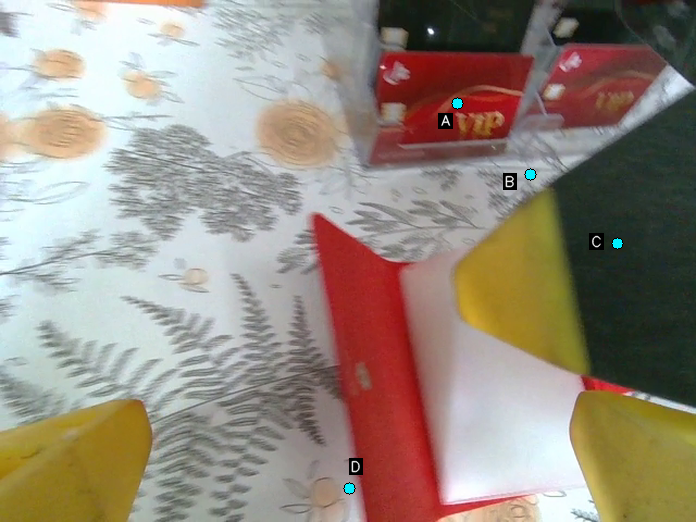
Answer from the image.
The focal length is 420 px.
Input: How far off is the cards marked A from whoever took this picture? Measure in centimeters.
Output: 21.4
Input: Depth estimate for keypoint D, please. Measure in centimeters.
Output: 16.2
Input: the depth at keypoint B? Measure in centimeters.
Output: 24.9
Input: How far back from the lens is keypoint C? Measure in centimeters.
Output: 7.1
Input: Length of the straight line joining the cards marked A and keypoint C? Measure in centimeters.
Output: 16.2
